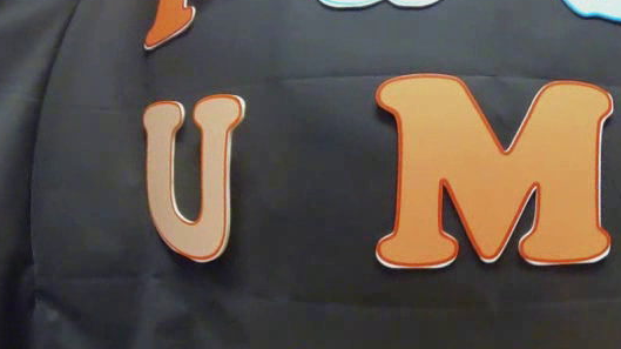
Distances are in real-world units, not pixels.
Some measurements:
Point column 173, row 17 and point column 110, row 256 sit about 0.574 m from each other.
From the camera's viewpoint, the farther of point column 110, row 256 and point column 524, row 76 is point column 110, row 256.
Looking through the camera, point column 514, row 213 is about 0.470 m away.
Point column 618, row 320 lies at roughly 0.424 m from the camera.
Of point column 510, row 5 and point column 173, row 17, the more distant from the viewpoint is point column 173, row 17.
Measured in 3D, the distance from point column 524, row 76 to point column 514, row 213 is 0.234 m.
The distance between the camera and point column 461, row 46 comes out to 0.509 m.
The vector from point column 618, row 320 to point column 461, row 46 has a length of 0.584 m.
